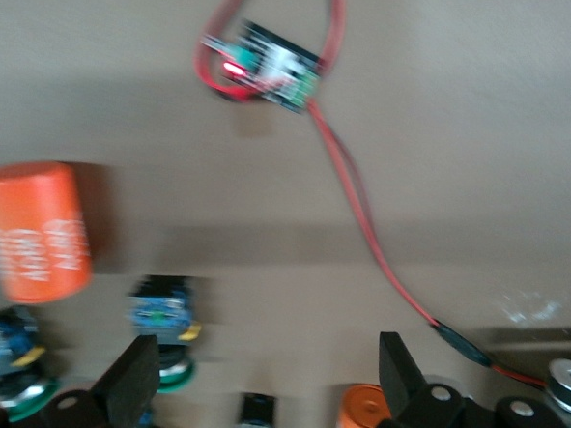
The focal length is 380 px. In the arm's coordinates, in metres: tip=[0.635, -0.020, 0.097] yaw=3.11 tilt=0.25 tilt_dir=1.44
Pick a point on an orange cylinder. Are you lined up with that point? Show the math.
Orange cylinder: at (35, 234)
Going straight down, the gripper lands at: (283, 240)
Gap right in the picture ≈ -0.148 m
Gap up in the picture ≈ 0.022 m
Picture right, in the arm's axes = (cos(yaw), sin(yaw)) = (cos(3.11), sin(3.11)) = (-1.000, 0.032)
Picture up, in the arm's axes = (-sin(yaw), cos(yaw)) = (-0.032, -1.000)
Move = gap right × picture right + gap up × picture up = -0.148 × (-1.000, 0.032) + 0.022 × (-0.032, -1.000) = (0.147, -0.027) m
Goal = tip + move = (0.635, -0.020) + (0.147, -0.027) = (0.782, -0.047) m
Length of the move = √(0.147² + (-0.027)²) = 0.149 m
Lined up (within 0.02 m)? 0.149 ≥ 0.02, so no
